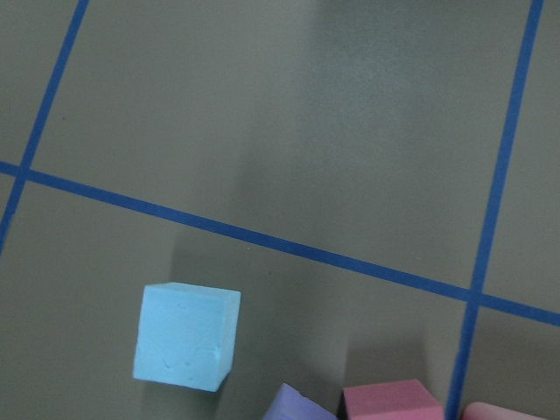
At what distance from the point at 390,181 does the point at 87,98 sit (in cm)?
28.0

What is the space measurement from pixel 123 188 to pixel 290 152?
0.489 feet

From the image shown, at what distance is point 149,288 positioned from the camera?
28.1 cm

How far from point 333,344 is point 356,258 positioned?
0.072 m

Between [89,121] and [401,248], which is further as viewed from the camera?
[89,121]

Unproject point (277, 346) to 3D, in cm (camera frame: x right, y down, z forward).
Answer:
(-0.2, 11.2, 33.0)

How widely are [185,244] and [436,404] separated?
223 mm

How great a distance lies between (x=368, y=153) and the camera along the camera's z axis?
0.344 m

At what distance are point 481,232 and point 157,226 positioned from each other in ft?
0.890

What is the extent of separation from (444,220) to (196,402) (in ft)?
0.830

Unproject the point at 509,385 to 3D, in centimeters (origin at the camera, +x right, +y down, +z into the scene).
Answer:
(18.0, 13.9, 31.6)

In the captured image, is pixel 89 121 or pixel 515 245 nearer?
pixel 515 245

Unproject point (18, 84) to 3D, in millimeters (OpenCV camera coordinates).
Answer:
(-242, -115, 372)

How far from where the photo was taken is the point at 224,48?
0.364m

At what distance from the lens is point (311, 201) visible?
0.343 metres

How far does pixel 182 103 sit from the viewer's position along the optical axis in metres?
0.360

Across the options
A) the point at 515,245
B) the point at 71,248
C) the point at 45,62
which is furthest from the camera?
the point at 45,62

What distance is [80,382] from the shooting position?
0.337 m

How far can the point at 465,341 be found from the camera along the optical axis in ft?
1.055

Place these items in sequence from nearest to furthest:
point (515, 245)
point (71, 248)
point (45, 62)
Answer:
1. point (515, 245)
2. point (71, 248)
3. point (45, 62)

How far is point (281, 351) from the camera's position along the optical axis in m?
0.329

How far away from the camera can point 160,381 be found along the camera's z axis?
10.71 inches

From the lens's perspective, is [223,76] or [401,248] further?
[223,76]
